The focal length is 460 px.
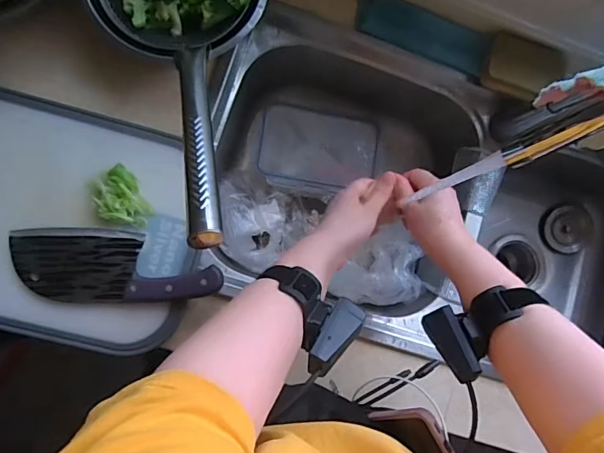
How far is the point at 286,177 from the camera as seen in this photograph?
746 millimetres

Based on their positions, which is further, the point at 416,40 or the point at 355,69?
the point at 355,69

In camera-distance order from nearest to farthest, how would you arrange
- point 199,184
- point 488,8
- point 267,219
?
point 199,184 → point 488,8 → point 267,219

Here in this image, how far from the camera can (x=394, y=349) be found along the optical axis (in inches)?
24.22

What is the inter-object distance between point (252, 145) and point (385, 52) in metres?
0.24

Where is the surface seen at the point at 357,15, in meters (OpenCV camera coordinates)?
(0.077, -0.289, 0.634)

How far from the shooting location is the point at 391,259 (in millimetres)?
716

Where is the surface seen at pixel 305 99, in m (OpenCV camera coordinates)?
(0.007, -0.210, 0.765)

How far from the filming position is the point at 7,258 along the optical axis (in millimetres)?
552

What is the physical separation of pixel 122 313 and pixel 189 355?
10.35 inches

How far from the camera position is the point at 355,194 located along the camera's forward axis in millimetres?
534

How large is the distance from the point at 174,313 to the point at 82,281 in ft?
0.37

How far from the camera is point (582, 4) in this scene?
601 millimetres

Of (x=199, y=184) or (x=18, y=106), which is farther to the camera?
(x=18, y=106)

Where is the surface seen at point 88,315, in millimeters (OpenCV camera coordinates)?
(-256, 106, 561)

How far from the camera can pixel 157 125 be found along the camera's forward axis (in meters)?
0.60

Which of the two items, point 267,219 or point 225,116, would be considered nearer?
point 225,116

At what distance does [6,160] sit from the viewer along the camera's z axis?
56.0 cm

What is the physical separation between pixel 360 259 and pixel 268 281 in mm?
387

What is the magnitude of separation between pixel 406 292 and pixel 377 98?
1.133ft

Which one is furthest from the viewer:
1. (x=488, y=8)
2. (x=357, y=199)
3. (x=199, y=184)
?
(x=488, y=8)

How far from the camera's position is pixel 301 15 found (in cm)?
62.8

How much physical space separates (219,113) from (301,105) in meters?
0.19
